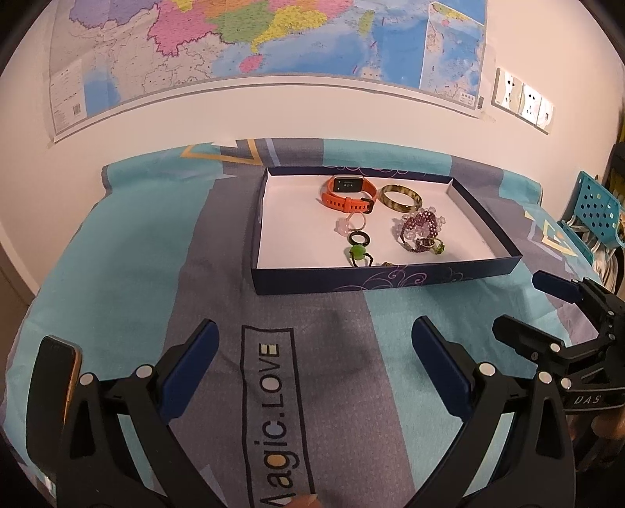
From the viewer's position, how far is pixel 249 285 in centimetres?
20.0

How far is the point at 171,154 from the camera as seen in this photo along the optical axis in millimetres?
335

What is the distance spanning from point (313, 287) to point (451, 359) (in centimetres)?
13.0

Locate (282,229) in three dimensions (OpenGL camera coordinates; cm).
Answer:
(-3.4, 2.3, -25.4)

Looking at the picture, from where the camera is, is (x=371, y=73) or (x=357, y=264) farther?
(x=371, y=73)

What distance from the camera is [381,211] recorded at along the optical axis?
29.1 centimetres

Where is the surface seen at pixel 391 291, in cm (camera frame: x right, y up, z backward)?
(6.8, -3.5, -20.4)

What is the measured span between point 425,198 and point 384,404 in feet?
0.959

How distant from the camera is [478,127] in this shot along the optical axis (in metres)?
0.354

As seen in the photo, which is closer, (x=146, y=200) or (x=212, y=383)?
(x=212, y=383)

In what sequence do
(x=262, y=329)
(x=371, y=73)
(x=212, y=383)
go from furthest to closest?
(x=371, y=73), (x=262, y=329), (x=212, y=383)

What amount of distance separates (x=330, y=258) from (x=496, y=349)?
18.4 centimetres

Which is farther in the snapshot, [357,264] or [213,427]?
[357,264]

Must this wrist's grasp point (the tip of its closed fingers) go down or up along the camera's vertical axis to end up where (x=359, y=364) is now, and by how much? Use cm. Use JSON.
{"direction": "down", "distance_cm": 4.5}

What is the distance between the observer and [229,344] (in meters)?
0.159

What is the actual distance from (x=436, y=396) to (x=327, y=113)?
0.395 metres

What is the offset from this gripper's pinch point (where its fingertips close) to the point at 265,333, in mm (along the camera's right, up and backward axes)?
(-36, -26, -39)

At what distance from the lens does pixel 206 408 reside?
0.398 feet

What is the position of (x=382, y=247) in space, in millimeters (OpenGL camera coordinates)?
(70, 5, -244)

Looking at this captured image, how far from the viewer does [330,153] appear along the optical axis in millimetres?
369

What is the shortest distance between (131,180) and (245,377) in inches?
16.31

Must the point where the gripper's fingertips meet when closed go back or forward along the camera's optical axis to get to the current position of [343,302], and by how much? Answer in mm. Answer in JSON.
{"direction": "forward", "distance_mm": 64}

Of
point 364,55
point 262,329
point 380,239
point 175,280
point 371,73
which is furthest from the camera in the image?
point 371,73

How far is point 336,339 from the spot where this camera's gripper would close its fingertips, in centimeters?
5.2

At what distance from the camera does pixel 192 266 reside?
8.27 inches

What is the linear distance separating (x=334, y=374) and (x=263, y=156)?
0.336 metres

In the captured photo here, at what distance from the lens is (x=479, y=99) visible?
313 millimetres
